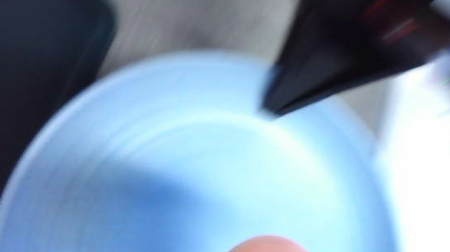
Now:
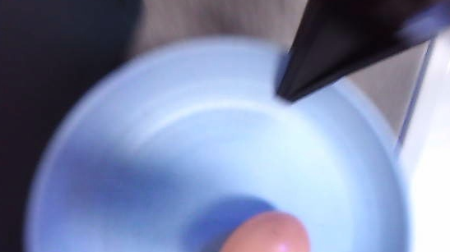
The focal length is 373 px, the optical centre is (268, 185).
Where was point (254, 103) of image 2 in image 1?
[238, 114]
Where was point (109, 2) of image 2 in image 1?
[84, 14]
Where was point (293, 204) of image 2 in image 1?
[282, 216]
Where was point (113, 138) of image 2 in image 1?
[92, 152]
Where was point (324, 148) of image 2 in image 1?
[310, 158]
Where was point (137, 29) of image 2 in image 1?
[114, 41]
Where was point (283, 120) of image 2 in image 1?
[268, 131]
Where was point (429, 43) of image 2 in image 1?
hidden
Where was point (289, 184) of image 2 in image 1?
[277, 195]
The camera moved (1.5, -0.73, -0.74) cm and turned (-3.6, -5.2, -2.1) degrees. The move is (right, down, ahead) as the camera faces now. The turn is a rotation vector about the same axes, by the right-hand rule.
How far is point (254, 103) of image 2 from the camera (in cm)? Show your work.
Same point in image 1: (238, 114)
Lens distortion: small
With the camera's turn undone = (238, 114) rotated by (3.6, 5.2, 2.1) degrees = (275, 89)
Disparity in x = 275 − 254 = 21 px
Pixels from centre = 275 − 268 = 7 px
Depth = (focal length × move right − pixels from centre × move ahead) ÷ disparity = (373 × 1.5 − 7 × (-0.74)) ÷ 21 = (559.5 − (-5.18)) ÷ 21 = 564.68 ÷ 21 = 26.9 cm
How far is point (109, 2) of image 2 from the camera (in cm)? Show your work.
Same point in image 1: (84, 14)
Lens distortion: small
With the camera's turn undone = (84, 14) rotated by (3.6, 5.2, 2.1) degrees = (126, -14)
Disparity in x = 126 − 109 = 17 px
Pixels from centre = 126 − 268 = -142 px
Depth = (focal length × move right − pixels from centre × move ahead) ÷ disparity = (373 × 1.5 − (-142) × (-0.74)) ÷ 17 = (559.5 − 105.08) ÷ 17 = 454.42 ÷ 17 = 26.7 cm
